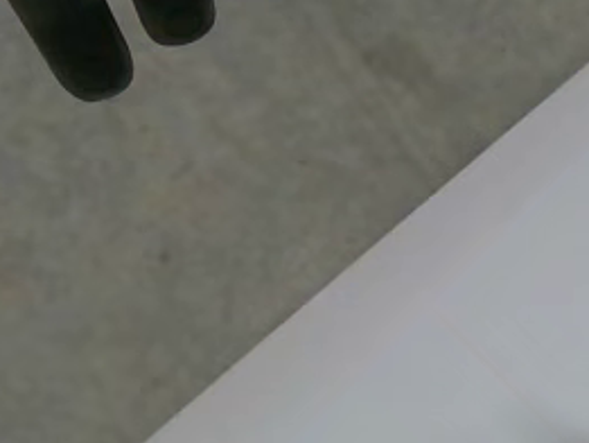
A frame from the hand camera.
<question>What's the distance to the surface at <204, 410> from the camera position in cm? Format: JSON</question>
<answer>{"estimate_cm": 66.0}</answer>
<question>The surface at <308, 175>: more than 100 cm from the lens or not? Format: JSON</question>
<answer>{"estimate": false}</answer>
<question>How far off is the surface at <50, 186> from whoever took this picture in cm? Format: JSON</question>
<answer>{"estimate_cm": 67.6}</answer>
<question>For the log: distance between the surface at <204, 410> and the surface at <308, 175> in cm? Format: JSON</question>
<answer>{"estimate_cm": 19.7}</answer>
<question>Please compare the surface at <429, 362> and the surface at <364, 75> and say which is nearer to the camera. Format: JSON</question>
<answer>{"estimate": "surface at <429, 362>"}</answer>
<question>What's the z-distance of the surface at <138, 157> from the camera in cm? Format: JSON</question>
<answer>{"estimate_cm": 68.5}</answer>
